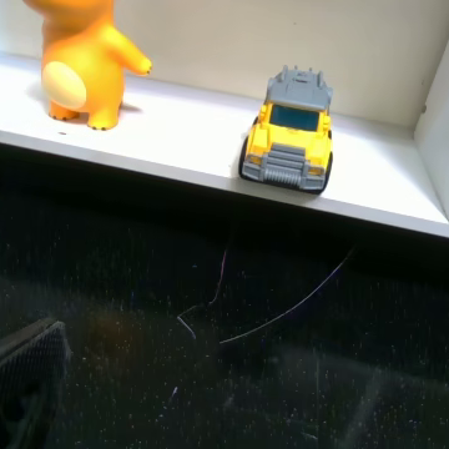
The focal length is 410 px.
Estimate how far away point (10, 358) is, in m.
0.079
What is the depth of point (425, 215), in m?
0.294
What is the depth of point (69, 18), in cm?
28.7
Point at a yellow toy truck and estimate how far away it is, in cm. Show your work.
Pixel: (292, 131)
Edges: (254, 120), (330, 135)
Apparent span = √((330 − 254)² + (135 − 120)²) = 77 px
Real span ≈ 5.2 cm
Distance from the camera = focal length × real span / apparent span = 410 × 5.2 / 77 = 27.7 cm
